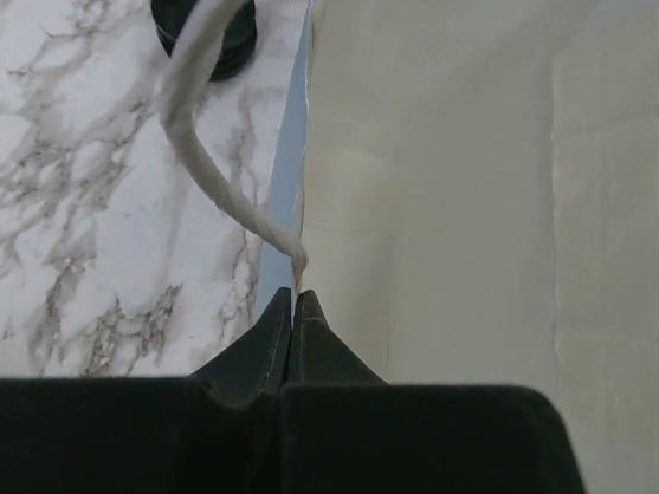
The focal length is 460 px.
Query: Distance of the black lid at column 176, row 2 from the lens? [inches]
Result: 16.4 in
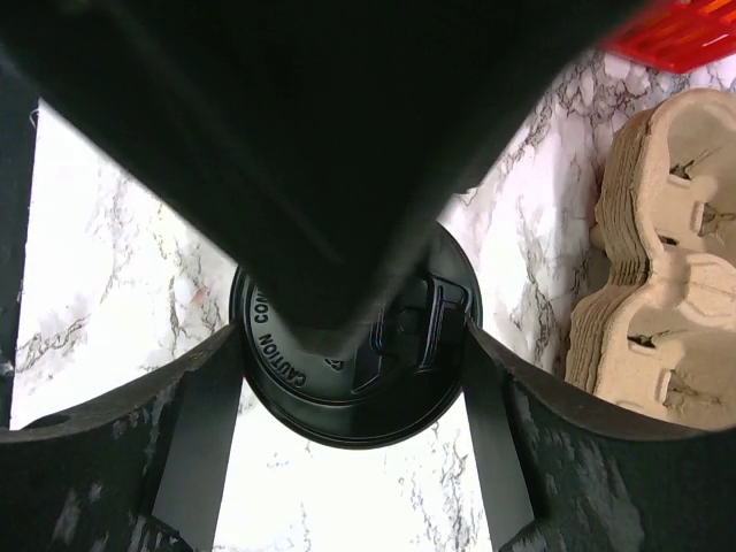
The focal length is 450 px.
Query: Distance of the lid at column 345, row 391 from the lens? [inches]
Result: 5.7 in
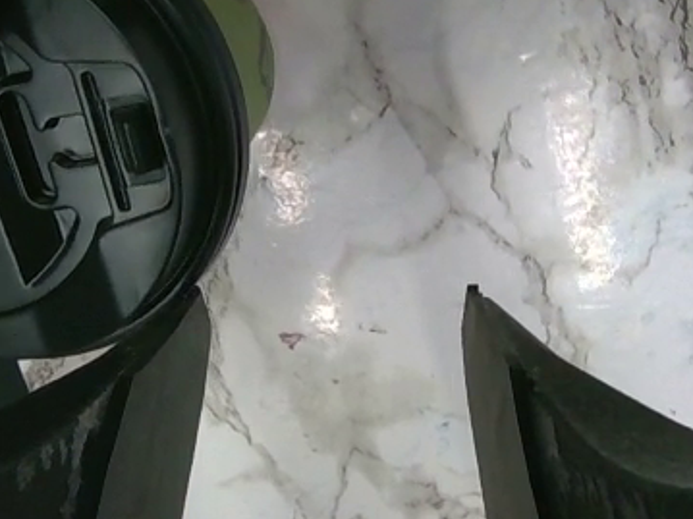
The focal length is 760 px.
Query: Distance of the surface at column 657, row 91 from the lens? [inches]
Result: 8.9 in
